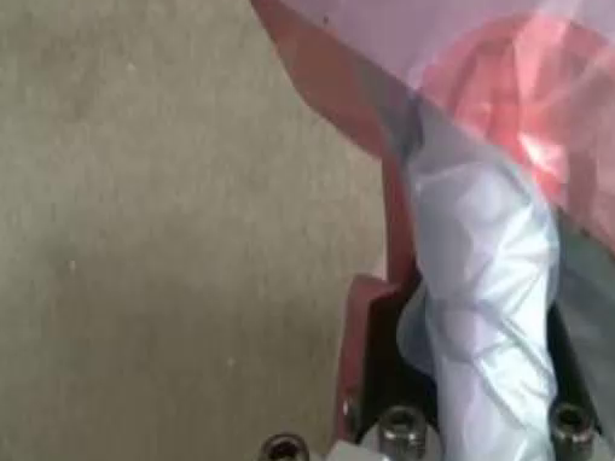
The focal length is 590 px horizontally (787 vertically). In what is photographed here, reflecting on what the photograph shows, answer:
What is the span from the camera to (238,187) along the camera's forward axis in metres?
0.444

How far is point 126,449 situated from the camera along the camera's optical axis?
37.6cm

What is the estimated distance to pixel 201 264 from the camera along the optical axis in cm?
42.2

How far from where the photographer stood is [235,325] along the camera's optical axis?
1.351 feet

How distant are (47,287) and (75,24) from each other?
152 millimetres

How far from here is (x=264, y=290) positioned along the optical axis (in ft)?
1.387

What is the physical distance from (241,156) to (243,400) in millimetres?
137

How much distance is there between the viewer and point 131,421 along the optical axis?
38.2 centimetres

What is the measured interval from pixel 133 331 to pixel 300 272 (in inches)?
4.49

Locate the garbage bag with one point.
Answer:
(493, 342)

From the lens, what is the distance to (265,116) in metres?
0.466

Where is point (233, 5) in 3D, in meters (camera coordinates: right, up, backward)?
(-0.056, 0.134, -0.491)

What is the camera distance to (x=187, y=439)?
15.04 inches

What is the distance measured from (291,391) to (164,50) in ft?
0.712

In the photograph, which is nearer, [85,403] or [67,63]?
[85,403]

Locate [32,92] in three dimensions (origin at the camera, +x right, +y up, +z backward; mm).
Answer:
(-187, 71, -444)
